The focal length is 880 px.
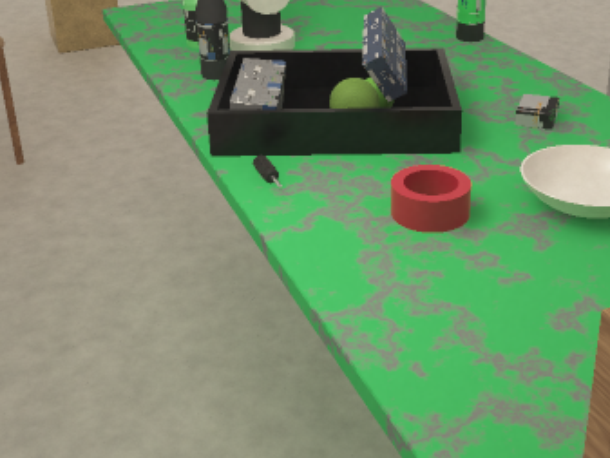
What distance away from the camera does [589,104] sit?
1.550m

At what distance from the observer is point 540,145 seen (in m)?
1.409

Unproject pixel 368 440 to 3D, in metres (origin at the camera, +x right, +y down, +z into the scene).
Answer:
(0.136, 0.448, 1.934)

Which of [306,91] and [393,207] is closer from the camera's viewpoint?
[393,207]

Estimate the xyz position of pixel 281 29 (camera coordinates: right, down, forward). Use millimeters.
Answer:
(-51, -428, 1870)

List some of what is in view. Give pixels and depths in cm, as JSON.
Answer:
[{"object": "box", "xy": [538, 111], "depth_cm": 146.1}, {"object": "bowl", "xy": [590, 180], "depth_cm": 128.6}]

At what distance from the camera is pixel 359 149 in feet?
4.596

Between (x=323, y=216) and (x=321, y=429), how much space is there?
857mm

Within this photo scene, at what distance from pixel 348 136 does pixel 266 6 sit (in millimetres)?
513

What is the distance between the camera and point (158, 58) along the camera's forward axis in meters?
1.838

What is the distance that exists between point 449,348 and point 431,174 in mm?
340

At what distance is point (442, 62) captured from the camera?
60.89 inches

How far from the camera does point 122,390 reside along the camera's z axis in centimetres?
210.9

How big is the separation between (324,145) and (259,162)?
119 millimetres

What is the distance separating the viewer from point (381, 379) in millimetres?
941

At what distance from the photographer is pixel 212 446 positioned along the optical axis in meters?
1.942
